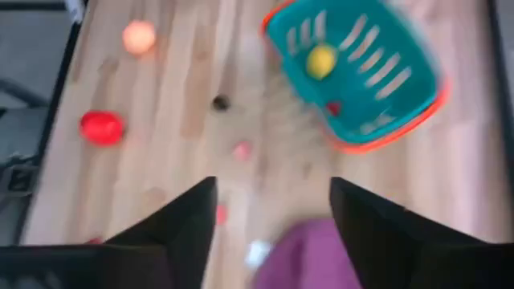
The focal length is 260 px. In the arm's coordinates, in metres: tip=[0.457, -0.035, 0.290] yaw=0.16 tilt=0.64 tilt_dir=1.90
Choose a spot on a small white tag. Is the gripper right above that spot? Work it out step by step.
Small white tag: pixel (261, 247)
Going straight down, the gripper lands at: (288, 207)
Offset right in the image ≈ -0.040 m
Offset up in the image ≈ -0.056 m
Image right, in the arm's axes = (cos(yaw), sin(yaw)) = (cos(0.16), sin(0.16)) = (0.987, 0.159)
Image up, in the arm's axes = (-sin(yaw), cos(yaw)) = (-0.159, 0.987)
Move = offset right × image right + offset up × image up = -0.040 × (0.987, 0.159) + (-0.056) × (-0.159, 0.987) = (-0.031, -0.062) m
Goal = tip + move = (0.457, -0.035) + (-0.031, -0.062) = (0.426, -0.097) m
Length of the move = √((-0.031)² + (-0.062)²) = 0.069 m
Lined up (within 0.02 m)? 0.069 ≥ 0.02, so no
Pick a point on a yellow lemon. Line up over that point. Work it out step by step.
Yellow lemon: pixel (322, 59)
Going straight down, the gripper lands at: (288, 207)
Offset right in the image ≈ 0.058 m
Offset up in the image ≈ 0.223 m
Image right, in the arm's axes = (cos(yaw), sin(yaw)) = (cos(0.16), sin(0.16)) = (0.987, 0.159)
Image up, in the arm's axes = (-sin(yaw), cos(yaw)) = (-0.159, 0.987)
Move = offset right × image right + offset up × image up = 0.058 × (0.987, 0.159) + 0.223 × (-0.159, 0.987) = (0.022, 0.229) m
Goal = tip + move = (0.457, -0.035) + (0.022, 0.229) = (0.479, 0.194) m
Length of the move = √(0.022² + 0.229²) = 0.230 m
Lined up to begin with (within 0.02 m)? 0.230 ≥ 0.02, so no
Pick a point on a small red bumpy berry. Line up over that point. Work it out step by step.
Small red bumpy berry: pixel (100, 123)
Going straight down, the gripper lands at: (288, 207)
Offset right in the image ≈ -0.283 m
Offset up in the image ≈ 0.123 m
Image right, in the arm's axes = (cos(yaw), sin(yaw)) = (cos(0.16), sin(0.16)) = (0.987, 0.159)
Image up, in the arm's axes = (-sin(yaw), cos(yaw)) = (-0.159, 0.987)
Move = offset right × image right + offset up × image up = -0.283 × (0.987, 0.159) + 0.123 × (-0.159, 0.987) = (-0.299, 0.076) m
Goal = tip + move = (0.457, -0.035) + (-0.299, 0.076) = (0.158, 0.041) m
Length of the move = √((-0.299)² + 0.076²) = 0.309 m
Lined up to begin with (within 0.02 m)? 0.309 ≥ 0.02, so no
